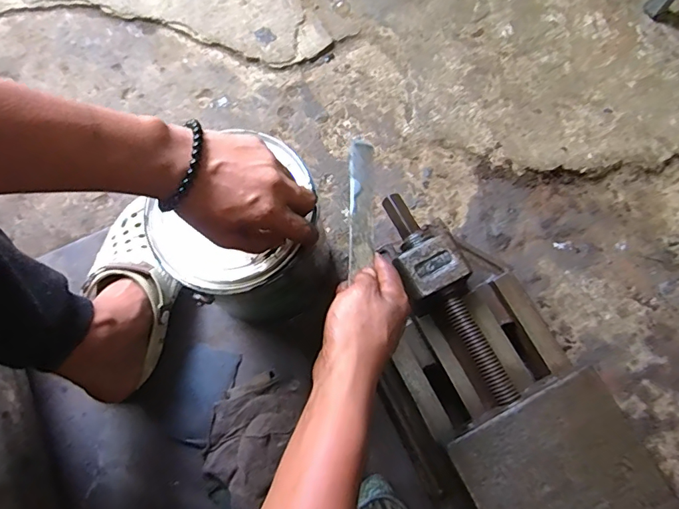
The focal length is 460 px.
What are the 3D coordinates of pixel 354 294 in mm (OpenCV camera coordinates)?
(11, 30, 347)

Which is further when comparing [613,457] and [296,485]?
[613,457]

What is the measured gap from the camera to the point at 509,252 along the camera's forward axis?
25.71 inches

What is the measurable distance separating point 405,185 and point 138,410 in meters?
0.472

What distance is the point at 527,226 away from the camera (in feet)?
2.188

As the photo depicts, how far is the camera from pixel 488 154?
2.253 feet

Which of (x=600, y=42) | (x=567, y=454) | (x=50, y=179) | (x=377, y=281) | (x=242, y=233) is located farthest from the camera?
(x=600, y=42)

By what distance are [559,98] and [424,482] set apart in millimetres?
583

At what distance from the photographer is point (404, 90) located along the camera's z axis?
28.48 inches

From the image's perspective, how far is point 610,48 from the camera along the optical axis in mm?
729

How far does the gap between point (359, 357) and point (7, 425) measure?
1.344 feet

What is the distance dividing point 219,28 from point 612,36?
633 mm

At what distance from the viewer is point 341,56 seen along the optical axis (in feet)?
2.452

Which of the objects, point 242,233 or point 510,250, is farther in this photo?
point 510,250

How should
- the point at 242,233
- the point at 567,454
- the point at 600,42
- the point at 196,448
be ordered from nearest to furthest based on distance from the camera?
1. the point at 242,233
2. the point at 567,454
3. the point at 196,448
4. the point at 600,42

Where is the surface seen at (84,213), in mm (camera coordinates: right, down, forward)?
(-370, -59, 668)

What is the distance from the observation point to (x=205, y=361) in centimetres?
59.2

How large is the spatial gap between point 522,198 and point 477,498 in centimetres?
41.7

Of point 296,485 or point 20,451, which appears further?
point 20,451

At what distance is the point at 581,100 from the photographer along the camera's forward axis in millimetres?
702

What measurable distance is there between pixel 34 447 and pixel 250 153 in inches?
16.43

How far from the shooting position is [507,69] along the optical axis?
72.0 centimetres

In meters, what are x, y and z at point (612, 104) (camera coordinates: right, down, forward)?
(0.414, -0.227, 0.698)
